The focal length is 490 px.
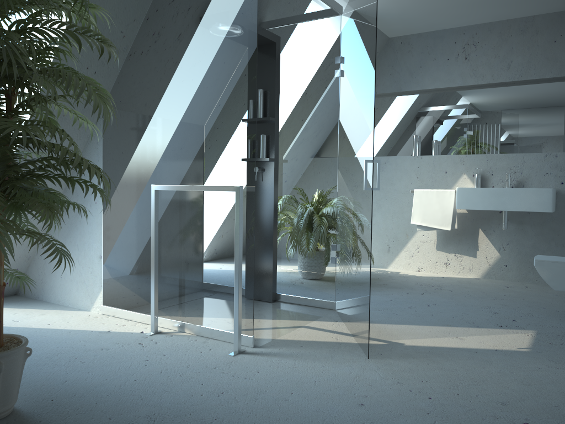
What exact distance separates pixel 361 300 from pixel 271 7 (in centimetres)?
234

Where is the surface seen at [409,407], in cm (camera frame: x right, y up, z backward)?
(50, -77, -192)

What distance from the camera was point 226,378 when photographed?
2.18 m

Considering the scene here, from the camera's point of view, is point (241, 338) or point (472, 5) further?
point (472, 5)

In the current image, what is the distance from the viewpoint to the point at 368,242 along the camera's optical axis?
97.6 inches

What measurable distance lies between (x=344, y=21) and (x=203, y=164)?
1.40 metres

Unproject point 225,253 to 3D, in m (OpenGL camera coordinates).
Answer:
(-0.31, -0.23, -2.69)

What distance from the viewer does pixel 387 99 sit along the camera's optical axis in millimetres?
5428

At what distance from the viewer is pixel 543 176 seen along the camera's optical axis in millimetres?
4543

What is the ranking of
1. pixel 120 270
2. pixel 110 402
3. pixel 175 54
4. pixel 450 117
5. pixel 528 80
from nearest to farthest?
1. pixel 110 402
2. pixel 175 54
3. pixel 120 270
4. pixel 528 80
5. pixel 450 117

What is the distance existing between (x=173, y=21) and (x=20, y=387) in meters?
2.06

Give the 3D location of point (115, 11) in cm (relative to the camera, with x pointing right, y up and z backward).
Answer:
(-96, 115, -281)

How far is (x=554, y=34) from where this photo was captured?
4.46 meters

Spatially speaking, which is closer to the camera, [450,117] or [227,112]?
[227,112]

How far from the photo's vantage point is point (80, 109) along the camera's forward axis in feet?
10.1

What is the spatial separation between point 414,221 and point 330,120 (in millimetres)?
1983

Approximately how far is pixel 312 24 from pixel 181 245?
6.05 feet

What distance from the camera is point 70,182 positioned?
5.57ft

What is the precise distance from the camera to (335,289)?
11.4 ft

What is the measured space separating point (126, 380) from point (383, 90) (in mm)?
4193

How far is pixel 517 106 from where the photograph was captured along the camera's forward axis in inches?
187

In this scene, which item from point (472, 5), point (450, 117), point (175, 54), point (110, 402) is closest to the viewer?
point (110, 402)

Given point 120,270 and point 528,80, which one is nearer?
point 120,270
